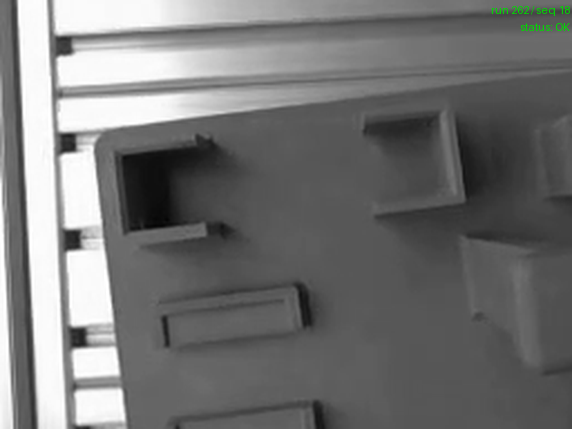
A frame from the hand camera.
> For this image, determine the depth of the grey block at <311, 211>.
About 35.6 cm.
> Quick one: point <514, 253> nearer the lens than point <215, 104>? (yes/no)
Yes.
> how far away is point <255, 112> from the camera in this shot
About 35.7 cm.
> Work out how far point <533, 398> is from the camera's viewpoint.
About 35.3 cm.
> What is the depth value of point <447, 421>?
About 35.4 cm.
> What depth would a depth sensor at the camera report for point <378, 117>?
About 31.8 cm.
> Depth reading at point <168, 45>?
About 36.7 cm.
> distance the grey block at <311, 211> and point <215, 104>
About 6.0 cm.
